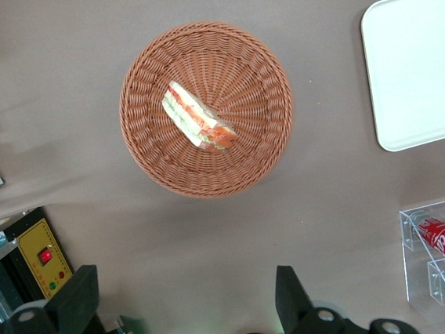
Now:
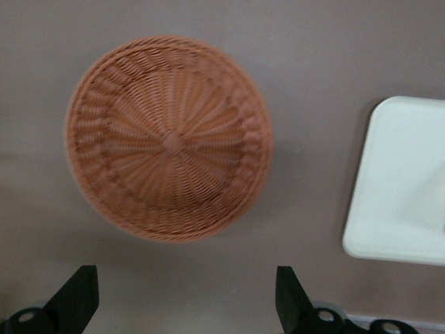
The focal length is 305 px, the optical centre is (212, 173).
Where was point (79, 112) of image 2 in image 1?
[128, 115]
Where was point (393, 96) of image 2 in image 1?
[373, 2]
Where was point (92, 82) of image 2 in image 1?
[131, 87]
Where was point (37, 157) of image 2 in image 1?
[105, 169]
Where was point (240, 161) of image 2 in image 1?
[267, 106]
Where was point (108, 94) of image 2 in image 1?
[144, 94]
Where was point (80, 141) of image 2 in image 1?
[136, 138]
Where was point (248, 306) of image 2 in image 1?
[319, 231]
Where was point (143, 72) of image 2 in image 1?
[164, 66]
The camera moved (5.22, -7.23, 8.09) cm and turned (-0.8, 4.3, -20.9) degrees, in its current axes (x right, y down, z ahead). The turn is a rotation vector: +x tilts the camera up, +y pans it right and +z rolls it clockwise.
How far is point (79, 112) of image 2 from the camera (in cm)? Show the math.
Same point in image 1: (128, 115)
Lens distortion: small
Corrected for the turn = (128, 115) rotated by (0.8, -4.3, 20.9) degrees = (131, 78)
Parallax in x = 131 - 79 = 52 px
Pixels from centre = 131 - 212 = -81 px
Depth = (focal length × move right - pixels from centre × move ahead) / parallax = (305 × 5.22 - (-81) × 8.09) / 52 = (1592.1 - (-655.29)) / 52 = 2247.39 / 52 = 43.2 cm
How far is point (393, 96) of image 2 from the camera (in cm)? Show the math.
Same point in image 1: (373, 2)
Lens distortion: small
Corrected for the turn = (373, 2) rotated by (0.8, -4.3, 20.9) degrees = (395, 66)
Parallax in y = 66 - 96 = -30 px
Pixels from centre = 66 - 173 = -107 px
Depth = (focal length × move down - pixels from centre × move ahead) / parallax = (305 × (-7.23) - (-107) × 8.09) / (-30) = (-2205.15 - (-865.63)) / (-30) = -1339.52 / (-30) = 44.7 cm
